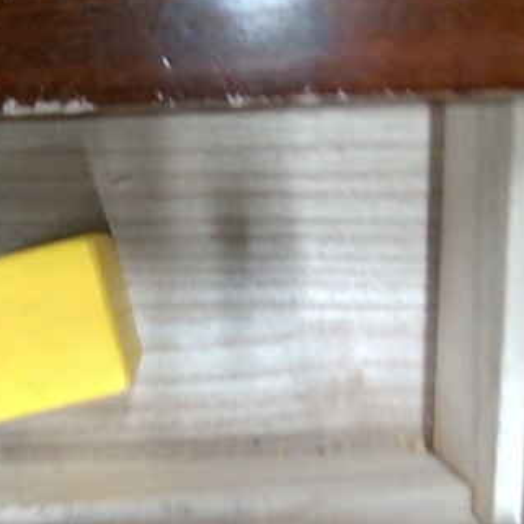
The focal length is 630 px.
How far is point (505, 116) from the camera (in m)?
0.179
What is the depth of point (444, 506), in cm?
20.5
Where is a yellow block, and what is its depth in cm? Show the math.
Location: (38, 328)
Endpoints: (22, 249), (64, 407)
Size in pixels = √((64 - 22)² + (407 - 249)²) = 163 px
True size ≈ 5.0 cm
Depth = focal length × true size / size in pixels = 630 × 5.0 / 163 = 19.3 cm
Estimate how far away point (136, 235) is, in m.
0.230
